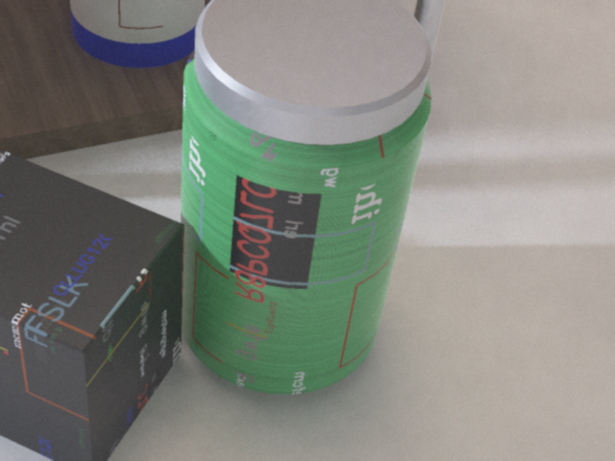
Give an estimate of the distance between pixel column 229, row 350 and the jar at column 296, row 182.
9 centimeters
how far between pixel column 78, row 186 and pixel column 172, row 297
5 centimeters
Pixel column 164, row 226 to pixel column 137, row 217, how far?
1 centimeter
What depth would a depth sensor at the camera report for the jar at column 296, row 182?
33 centimeters
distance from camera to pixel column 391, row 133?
34 centimeters
